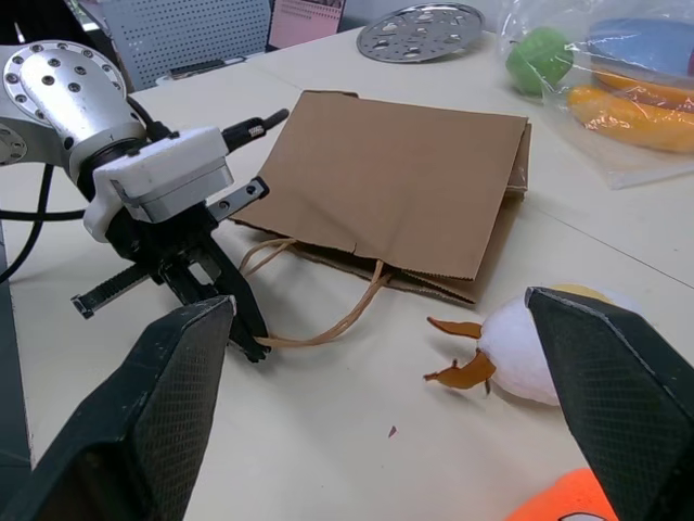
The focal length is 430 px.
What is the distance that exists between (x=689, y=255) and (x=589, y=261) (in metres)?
0.069

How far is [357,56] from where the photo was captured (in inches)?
26.22

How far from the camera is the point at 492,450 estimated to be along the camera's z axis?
0.212 meters

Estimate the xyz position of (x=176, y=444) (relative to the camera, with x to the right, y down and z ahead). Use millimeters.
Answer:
(-27, 29, 68)

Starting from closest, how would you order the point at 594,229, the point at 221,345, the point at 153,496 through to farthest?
the point at 153,496 < the point at 221,345 < the point at 594,229

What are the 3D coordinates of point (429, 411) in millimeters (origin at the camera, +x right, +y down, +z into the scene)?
(48, 82, 232)

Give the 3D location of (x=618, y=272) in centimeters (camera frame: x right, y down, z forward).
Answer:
(19.0, 0.8, 29.0)

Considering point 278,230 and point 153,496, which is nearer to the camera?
point 153,496

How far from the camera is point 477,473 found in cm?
20.6

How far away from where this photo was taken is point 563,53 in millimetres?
470

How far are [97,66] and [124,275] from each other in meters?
0.124

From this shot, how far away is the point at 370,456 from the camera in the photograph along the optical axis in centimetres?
22.0

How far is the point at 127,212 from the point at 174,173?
0.178ft

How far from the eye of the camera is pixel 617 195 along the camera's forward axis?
0.353m

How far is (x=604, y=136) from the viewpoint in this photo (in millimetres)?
428

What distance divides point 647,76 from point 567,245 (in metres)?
0.235

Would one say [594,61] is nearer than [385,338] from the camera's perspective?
No

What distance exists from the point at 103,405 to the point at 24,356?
298 mm

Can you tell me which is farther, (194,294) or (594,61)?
(594,61)

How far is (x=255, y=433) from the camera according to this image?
0.235 m

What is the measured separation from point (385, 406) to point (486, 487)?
0.063 m

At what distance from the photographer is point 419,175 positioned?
1.097 feet

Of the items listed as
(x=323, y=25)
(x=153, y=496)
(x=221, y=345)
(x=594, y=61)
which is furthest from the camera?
(x=323, y=25)
